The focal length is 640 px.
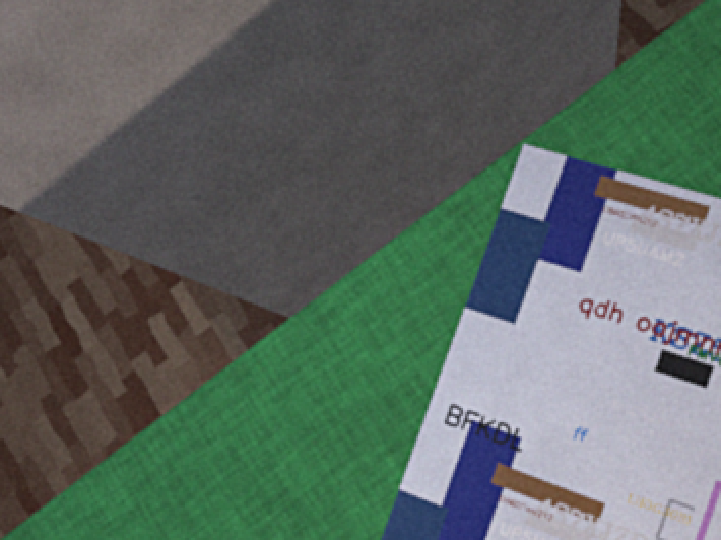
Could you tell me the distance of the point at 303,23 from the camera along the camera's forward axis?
2.276ft

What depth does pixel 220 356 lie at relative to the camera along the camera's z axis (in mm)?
1399

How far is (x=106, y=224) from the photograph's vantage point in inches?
30.42

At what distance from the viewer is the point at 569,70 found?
3.443ft

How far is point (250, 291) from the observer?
41.92 inches

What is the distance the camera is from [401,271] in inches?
13.29

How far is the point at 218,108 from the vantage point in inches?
28.50
